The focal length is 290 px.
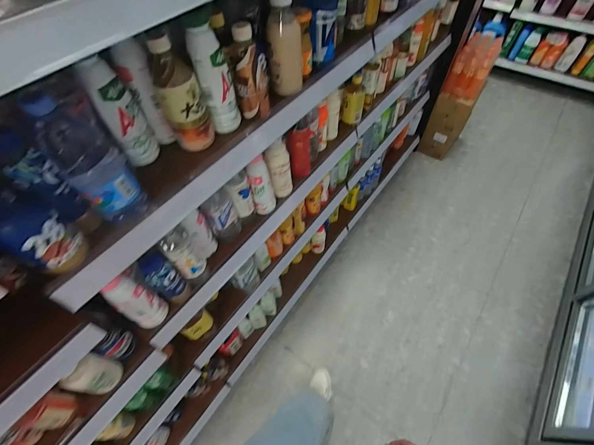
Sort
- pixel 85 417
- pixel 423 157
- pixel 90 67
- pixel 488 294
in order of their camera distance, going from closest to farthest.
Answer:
pixel 90 67 < pixel 85 417 < pixel 488 294 < pixel 423 157

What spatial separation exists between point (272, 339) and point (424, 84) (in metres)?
1.61

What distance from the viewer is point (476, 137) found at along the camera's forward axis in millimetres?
2210

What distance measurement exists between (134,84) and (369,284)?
140.5cm

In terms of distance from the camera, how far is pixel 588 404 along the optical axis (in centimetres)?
106.9

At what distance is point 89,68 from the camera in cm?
38.8

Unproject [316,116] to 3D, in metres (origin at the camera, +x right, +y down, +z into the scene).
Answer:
(0.056, -0.306, 0.829)

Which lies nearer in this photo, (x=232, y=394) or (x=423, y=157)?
(x=232, y=394)

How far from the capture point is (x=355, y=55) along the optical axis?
75.8 centimetres

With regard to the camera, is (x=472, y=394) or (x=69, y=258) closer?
(x=69, y=258)

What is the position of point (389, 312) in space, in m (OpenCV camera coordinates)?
(0.479, 0.468, 1.486)

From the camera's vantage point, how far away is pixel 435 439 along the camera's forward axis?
3.812 ft

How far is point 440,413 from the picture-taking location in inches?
47.99

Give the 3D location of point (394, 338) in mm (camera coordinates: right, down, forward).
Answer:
(480, 571, 1405)

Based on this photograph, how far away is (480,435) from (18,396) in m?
1.51

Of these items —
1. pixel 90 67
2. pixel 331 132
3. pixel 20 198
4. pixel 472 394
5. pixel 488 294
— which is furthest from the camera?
pixel 488 294

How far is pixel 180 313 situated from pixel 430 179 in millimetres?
1848

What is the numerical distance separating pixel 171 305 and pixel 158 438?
64.2 cm

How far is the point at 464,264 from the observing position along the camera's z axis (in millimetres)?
1601

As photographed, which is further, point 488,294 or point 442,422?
point 488,294

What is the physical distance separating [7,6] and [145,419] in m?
1.01

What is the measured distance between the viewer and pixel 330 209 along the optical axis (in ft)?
4.12

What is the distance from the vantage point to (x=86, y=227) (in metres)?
0.45
